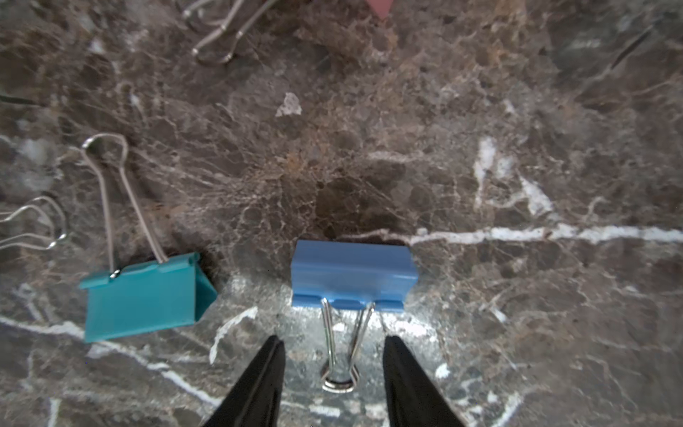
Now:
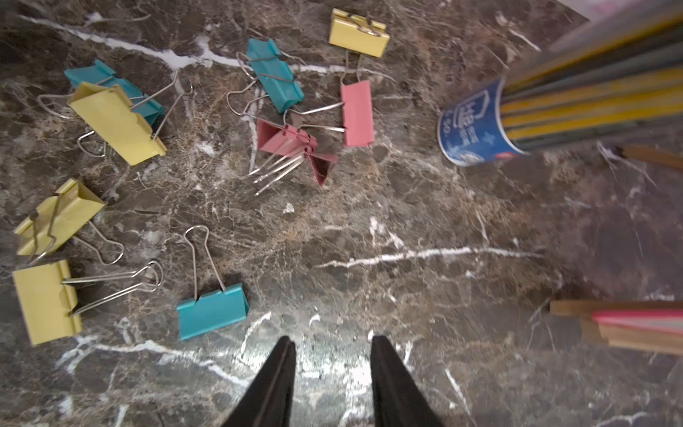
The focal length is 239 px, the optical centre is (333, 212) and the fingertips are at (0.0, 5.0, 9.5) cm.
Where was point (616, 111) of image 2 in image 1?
out of view
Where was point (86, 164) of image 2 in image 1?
out of view
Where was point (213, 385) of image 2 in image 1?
[173, 397]
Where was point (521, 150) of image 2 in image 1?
out of view
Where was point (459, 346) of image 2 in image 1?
[622, 416]
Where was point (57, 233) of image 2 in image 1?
out of view
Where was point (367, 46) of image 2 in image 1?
out of view
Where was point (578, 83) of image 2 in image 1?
out of view
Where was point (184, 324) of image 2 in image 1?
[94, 316]
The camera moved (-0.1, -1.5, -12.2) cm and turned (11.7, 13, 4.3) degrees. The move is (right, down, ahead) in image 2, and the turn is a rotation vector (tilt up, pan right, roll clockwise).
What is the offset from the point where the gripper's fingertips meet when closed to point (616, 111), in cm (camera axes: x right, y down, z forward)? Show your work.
Match in image 1: out of view, so can't triangulate
Depth: about 12.7 cm
Right of the camera: about 15.1 cm
Down from the camera: about -5.1 cm
From the fingertips = (right, down, depth) - fingertips = (15.1, -5.1, 12.7) - (0.0, 5.0, 9.5) = (15.1, -10.1, 3.2) cm
Between the fingers? no
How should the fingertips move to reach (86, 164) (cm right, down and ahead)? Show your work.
Match in image 1: out of view, so can't triangulate
Depth: about 18.3 cm
Right of the camera: about -18.9 cm
Down from the camera: about -3.5 cm
From the fingertips = (right, down, depth) - fingertips = (-18.9, -3.5, 18.3) - (0.0, 5.0, 9.5) = (-18.9, -8.5, 8.8) cm
Between the fingers? no
